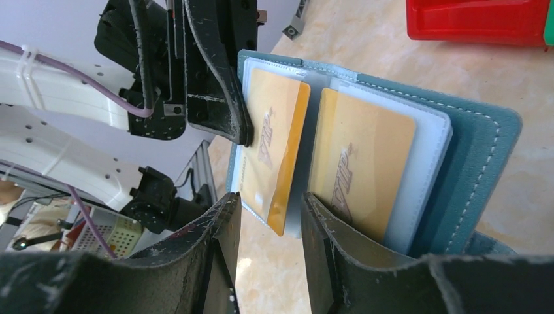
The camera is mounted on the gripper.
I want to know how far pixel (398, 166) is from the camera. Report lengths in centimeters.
10.3 cm

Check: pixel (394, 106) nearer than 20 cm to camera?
yes

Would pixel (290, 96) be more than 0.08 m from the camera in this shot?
yes

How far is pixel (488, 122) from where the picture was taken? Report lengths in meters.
0.087 m

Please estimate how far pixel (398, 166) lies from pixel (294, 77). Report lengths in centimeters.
7.0 cm

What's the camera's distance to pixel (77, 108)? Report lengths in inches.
12.5 in

